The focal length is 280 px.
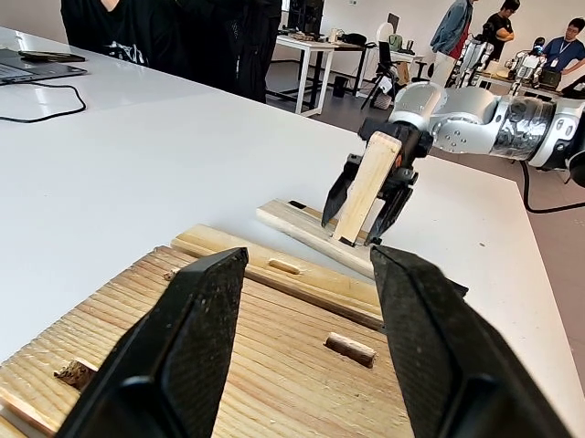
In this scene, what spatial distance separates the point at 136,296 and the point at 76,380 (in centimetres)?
6.1

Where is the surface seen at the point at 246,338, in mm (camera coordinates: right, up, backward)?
(-37, -71, -192)

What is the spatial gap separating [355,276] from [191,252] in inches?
6.36

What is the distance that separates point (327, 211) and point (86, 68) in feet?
2.83

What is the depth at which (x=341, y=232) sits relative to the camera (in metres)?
0.28

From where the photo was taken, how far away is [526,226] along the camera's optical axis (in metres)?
0.45

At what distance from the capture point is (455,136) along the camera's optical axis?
305 millimetres

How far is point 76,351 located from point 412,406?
188 millimetres

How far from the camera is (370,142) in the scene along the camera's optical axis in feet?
0.82

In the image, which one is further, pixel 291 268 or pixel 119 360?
pixel 291 268

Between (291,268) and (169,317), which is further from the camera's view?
(291,268)

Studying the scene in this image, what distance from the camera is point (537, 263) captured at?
14.57 inches

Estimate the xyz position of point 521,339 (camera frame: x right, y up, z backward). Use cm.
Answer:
(20.9, -9.8, -26.1)

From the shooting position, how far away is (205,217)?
32.2cm

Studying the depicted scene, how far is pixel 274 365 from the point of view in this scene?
0.18 meters

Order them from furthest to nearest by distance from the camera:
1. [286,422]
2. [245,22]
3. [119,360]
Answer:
[245,22] > [286,422] > [119,360]

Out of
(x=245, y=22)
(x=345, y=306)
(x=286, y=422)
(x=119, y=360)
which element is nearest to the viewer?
(x=119, y=360)

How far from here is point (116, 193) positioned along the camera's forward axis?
1.072ft

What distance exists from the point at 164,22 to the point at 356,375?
107.1 cm

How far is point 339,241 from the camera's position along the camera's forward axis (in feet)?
0.97

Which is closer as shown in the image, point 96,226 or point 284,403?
point 284,403

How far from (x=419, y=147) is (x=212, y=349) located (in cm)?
29.5

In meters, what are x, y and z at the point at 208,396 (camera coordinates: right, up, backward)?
(-0.022, -0.038, -0.067)
